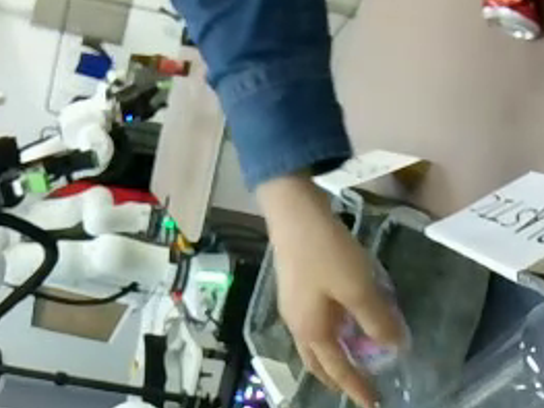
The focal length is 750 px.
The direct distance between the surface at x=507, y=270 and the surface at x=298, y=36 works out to nineteen centimetres.
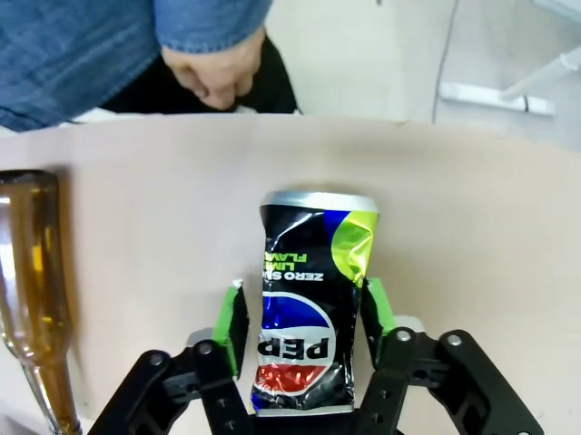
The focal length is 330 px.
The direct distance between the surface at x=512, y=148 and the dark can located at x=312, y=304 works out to twelve centimetres.
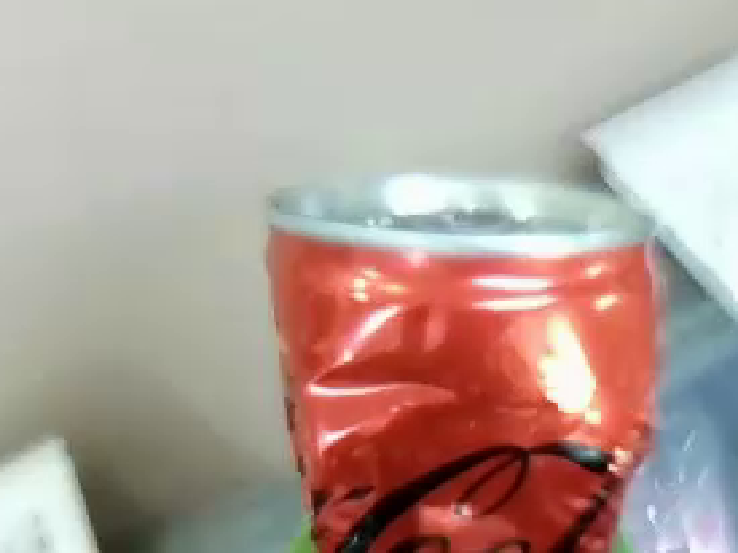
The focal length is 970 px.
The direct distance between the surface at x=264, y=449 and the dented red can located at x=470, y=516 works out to nineteen centimetres.
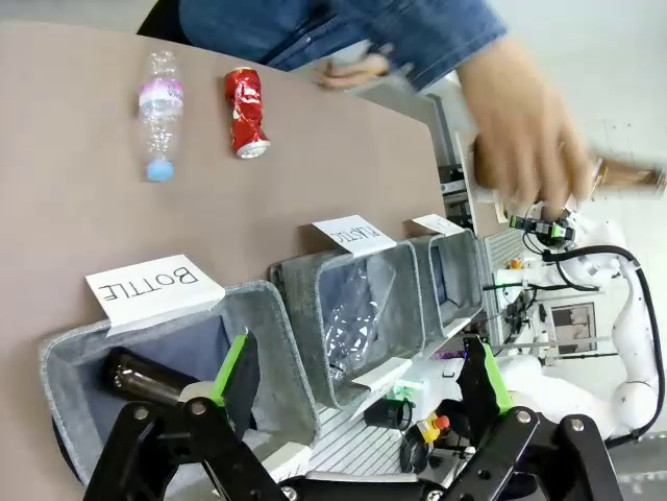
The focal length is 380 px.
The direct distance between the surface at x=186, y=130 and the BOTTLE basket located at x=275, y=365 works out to thirty-two centimetres.
